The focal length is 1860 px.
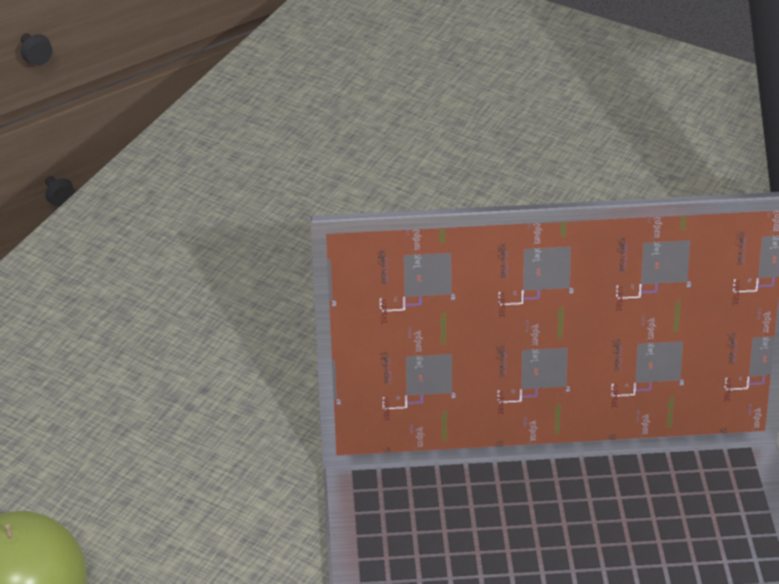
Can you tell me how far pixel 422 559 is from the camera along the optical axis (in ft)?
3.783

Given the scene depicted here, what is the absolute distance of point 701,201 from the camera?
112.9 cm

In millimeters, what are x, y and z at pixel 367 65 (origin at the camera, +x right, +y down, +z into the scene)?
(-18, -191, 1564)

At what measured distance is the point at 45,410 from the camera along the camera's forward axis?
1269mm

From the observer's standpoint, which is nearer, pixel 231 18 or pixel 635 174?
pixel 635 174

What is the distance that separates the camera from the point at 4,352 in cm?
131.1

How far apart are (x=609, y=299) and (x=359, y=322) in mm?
156

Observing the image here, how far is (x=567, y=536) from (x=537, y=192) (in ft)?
1.170

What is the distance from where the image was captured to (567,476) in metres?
1.203

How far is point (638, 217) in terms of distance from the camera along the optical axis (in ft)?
3.713

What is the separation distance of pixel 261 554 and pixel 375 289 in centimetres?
18.5

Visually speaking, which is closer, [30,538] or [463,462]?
[30,538]

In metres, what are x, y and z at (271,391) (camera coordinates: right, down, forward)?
(-0.082, 0.069, 1.280)

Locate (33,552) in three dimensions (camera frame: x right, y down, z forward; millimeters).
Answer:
(-208, 152, 1085)

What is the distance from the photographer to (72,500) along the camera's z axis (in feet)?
3.964

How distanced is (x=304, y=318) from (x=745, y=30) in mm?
1701

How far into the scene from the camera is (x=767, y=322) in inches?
46.33

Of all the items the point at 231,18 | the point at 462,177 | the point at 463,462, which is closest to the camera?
the point at 463,462

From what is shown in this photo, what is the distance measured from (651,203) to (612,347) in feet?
0.341

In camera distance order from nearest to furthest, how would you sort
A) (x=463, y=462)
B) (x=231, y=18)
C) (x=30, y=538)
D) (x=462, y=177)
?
1. (x=30, y=538)
2. (x=463, y=462)
3. (x=462, y=177)
4. (x=231, y=18)

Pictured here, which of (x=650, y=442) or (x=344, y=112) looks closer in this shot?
(x=650, y=442)

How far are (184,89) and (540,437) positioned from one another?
67.1cm

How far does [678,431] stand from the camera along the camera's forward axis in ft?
3.990
